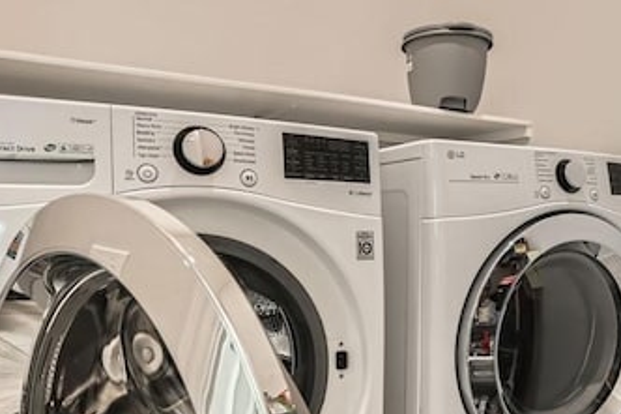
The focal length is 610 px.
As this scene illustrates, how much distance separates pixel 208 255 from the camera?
1.56 feet

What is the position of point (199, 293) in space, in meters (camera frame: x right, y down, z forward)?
(-0.08, 0.06, 0.44)

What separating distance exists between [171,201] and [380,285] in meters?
0.35

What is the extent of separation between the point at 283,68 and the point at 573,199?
0.93 metres

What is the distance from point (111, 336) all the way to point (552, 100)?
1.32 metres

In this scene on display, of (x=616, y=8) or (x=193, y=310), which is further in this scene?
(x=616, y=8)

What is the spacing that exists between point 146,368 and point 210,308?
13.0 inches

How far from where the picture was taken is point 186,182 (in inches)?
33.2

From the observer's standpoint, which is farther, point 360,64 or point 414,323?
point 360,64

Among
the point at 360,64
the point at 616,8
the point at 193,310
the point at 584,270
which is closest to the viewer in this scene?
the point at 193,310

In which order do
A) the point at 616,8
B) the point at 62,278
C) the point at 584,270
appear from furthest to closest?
the point at 616,8
the point at 584,270
the point at 62,278

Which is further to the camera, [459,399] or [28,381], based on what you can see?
[459,399]

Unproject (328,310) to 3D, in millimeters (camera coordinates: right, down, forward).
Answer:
(29, 163, 940)

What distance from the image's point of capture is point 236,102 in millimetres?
1378

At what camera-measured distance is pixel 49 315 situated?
71 cm

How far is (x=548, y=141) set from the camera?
63.9 inches

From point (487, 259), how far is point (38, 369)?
70 centimetres

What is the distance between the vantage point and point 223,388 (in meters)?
0.43

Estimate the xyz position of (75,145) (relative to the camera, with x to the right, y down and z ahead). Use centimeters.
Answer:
(-30, -8, 82)

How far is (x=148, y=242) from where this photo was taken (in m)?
0.49

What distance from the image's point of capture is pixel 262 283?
0.92 m

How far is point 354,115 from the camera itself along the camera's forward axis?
1497 millimetres

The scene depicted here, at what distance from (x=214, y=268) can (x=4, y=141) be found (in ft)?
1.54
